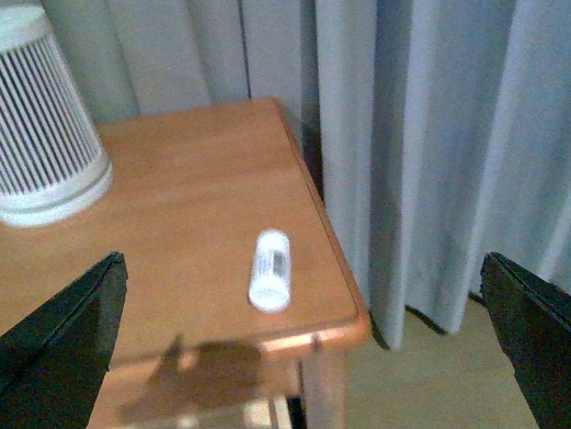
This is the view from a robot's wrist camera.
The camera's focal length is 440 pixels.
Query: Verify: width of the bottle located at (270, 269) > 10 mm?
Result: yes
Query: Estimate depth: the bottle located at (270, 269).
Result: I'd estimate 32.3 cm.
